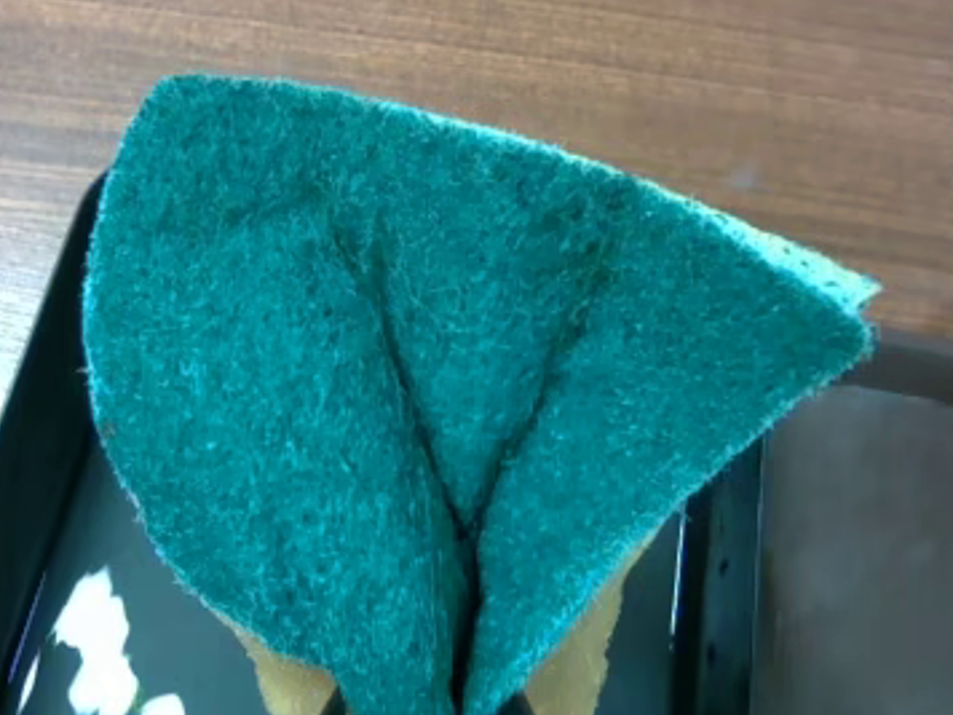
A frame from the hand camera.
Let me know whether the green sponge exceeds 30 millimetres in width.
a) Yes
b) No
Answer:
a)
